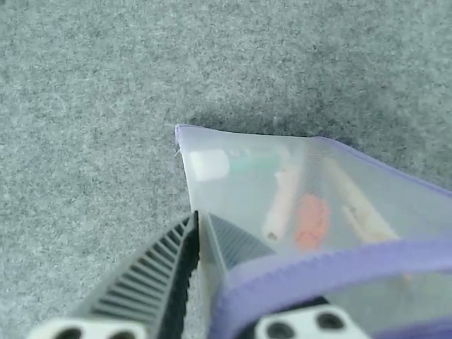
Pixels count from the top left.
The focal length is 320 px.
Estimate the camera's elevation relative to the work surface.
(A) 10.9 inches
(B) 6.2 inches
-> (A) 10.9 inches
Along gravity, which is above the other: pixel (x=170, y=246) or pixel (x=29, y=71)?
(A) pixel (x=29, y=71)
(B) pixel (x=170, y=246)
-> (B) pixel (x=170, y=246)
